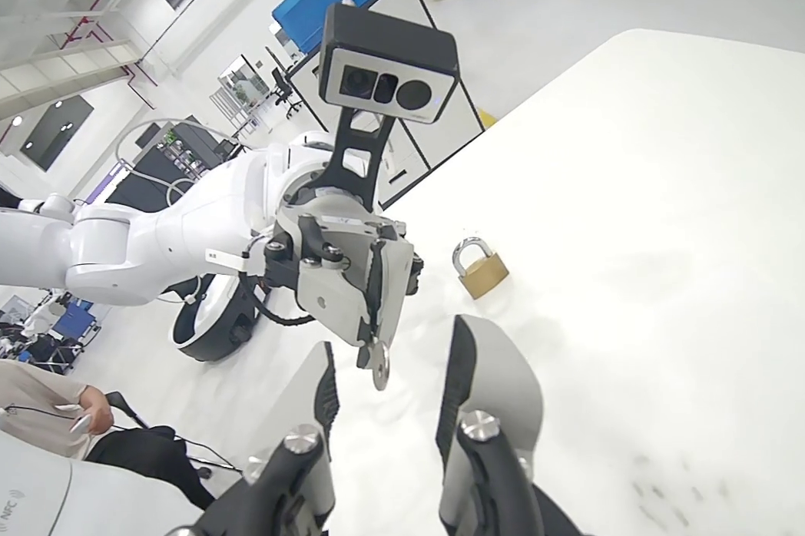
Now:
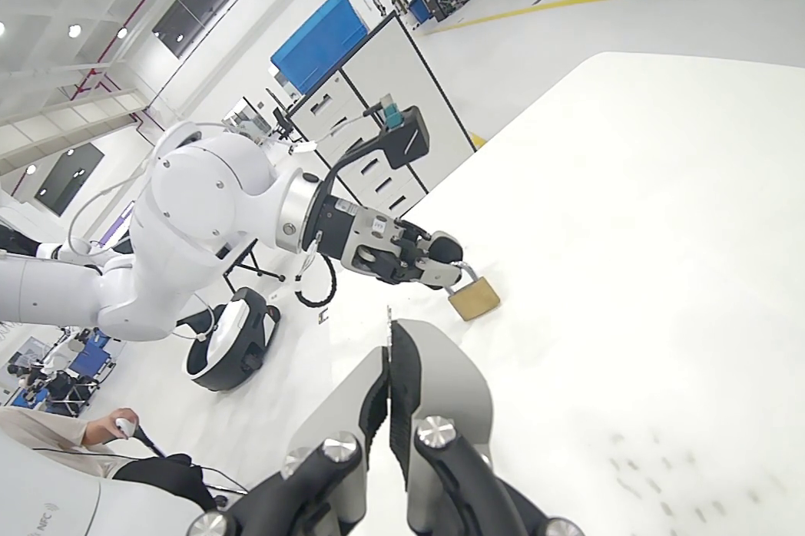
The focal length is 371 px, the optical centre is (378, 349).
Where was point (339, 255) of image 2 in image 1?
moved
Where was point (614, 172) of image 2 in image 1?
[646, 160]
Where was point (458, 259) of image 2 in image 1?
moved
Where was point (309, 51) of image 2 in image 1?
[314, 7]
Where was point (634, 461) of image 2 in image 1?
[660, 488]
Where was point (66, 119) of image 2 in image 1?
[55, 69]
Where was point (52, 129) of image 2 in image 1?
[40, 79]
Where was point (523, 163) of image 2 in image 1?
[544, 143]
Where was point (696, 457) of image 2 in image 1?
[730, 489]
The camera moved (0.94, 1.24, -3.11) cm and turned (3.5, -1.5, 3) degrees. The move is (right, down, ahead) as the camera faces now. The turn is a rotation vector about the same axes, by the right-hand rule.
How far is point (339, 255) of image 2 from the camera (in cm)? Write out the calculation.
Match in image 1: it moved, so can't triangulate
Depth: about 33.7 cm
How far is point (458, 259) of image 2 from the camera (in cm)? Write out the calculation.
Match in image 1: it moved, so can't triangulate
Depth: about 37.6 cm
